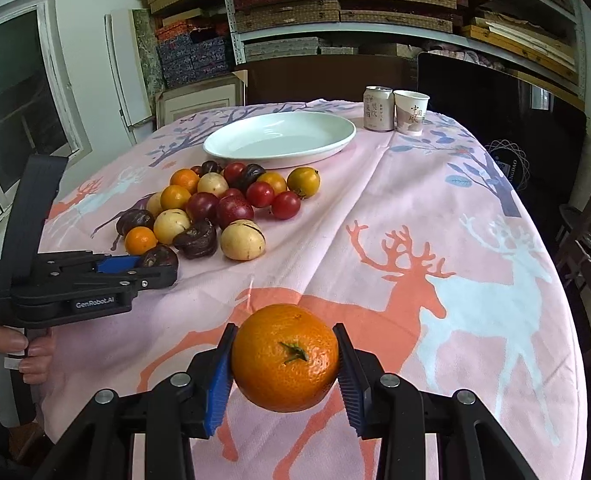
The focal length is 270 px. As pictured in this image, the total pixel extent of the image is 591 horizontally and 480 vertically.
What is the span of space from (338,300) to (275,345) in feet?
0.37

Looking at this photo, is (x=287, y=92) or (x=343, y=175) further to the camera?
(x=287, y=92)

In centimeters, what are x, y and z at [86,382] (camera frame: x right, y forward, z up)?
(-16.8, 13.8, -11.0)

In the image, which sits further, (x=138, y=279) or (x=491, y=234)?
(x=491, y=234)

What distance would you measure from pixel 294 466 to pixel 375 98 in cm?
55.1

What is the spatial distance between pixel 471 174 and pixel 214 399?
402mm

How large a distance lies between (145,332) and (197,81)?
1580 millimetres

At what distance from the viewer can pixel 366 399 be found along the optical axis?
66mm

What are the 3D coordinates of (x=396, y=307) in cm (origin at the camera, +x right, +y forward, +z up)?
(7.6, 18.3, -4.9)

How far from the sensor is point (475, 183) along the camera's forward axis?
29.8 centimetres

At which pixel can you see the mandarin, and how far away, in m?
(285, 357), 0.086 m

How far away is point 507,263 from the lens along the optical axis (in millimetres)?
195

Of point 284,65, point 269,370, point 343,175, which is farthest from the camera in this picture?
point 284,65

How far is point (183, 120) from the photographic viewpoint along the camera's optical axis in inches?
30.12

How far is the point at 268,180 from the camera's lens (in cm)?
28.9

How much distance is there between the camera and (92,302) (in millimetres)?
122

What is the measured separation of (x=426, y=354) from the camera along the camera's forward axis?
0.492ft

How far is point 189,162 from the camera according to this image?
44.7 centimetres
